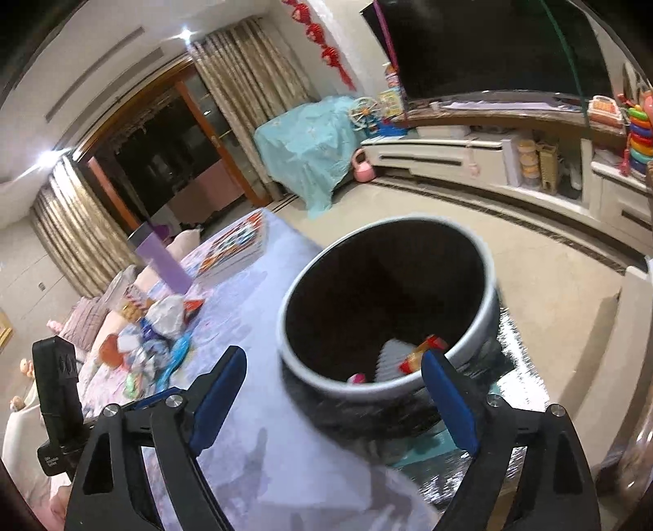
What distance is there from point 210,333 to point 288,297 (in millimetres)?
159

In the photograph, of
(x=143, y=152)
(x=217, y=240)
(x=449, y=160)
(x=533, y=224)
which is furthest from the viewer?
(x=143, y=152)

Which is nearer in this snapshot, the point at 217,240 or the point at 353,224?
the point at 217,240

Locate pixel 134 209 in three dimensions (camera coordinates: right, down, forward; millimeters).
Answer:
(-2769, -997, 2621)

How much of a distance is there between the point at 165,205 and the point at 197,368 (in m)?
3.83

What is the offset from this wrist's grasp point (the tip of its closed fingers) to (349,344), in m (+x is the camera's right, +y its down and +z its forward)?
(0.020, 0.041, 0.164)

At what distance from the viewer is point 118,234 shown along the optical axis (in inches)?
78.01

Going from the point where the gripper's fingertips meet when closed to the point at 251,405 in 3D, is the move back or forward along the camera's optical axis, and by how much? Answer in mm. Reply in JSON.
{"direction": "forward", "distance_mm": 75}

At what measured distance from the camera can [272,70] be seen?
1.92 meters

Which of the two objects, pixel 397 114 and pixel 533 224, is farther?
pixel 397 114

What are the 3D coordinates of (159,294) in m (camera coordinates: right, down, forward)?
(-0.535, 0.043, 0.646)

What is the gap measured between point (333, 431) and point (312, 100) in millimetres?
2974

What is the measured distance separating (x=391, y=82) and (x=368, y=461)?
1.95 m

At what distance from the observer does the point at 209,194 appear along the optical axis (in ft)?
10.75

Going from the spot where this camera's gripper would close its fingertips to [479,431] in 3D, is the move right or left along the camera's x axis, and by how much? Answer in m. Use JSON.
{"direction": "right", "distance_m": 0.043}

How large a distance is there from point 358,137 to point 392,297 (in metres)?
1.75

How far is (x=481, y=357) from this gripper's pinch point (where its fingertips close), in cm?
9.6

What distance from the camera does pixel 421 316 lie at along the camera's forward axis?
0.30m

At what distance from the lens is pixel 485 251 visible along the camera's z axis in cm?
17.4

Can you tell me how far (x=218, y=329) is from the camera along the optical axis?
0.32 metres

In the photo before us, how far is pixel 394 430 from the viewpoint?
0.15 metres

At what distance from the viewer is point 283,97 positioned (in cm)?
212.5

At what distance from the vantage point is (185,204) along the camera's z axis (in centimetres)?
321.0

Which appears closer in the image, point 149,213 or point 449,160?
point 449,160

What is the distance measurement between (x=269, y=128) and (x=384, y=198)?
1407 mm

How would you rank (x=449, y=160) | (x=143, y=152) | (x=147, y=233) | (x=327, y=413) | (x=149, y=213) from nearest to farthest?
(x=327, y=413) < (x=147, y=233) < (x=449, y=160) < (x=143, y=152) < (x=149, y=213)

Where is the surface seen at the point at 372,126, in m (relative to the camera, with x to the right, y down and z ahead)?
(0.291, -1.123, 1.568)
